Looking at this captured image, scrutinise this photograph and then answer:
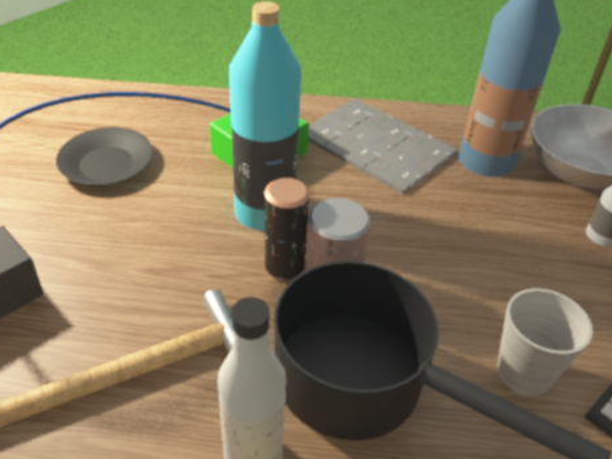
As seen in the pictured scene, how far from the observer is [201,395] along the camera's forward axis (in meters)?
0.71

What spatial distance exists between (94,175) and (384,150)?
45.6 centimetres

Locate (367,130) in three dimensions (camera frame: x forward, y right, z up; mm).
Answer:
(1078, 100, 165)

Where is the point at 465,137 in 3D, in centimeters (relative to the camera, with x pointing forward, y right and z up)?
(101.6, 24.5, 14.4)

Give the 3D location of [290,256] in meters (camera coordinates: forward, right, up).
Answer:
(0.809, -0.021, -0.033)

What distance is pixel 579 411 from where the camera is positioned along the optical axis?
2.391 ft

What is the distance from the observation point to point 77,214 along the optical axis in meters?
0.91

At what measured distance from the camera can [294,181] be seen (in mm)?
780

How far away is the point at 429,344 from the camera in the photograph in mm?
702

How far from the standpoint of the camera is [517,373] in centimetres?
71.7

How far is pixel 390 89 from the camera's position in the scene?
2.53m

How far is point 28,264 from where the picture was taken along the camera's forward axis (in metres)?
0.76

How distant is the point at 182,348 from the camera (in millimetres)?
731
